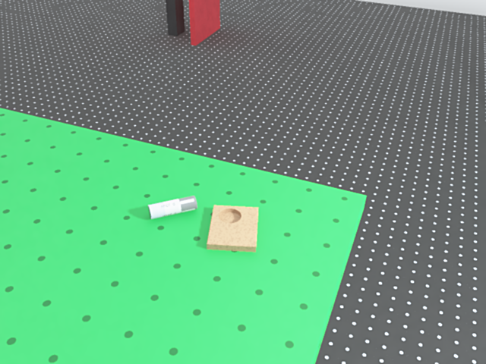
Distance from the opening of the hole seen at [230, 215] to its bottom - 7 mm
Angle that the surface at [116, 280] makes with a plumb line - 90 degrees
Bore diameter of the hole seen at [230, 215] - 33 mm
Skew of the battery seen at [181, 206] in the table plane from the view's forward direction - 68 degrees
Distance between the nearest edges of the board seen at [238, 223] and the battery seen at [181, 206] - 24 mm
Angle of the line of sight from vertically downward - 54 degrees
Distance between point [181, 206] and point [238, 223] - 89 mm
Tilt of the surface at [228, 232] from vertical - 90 degrees
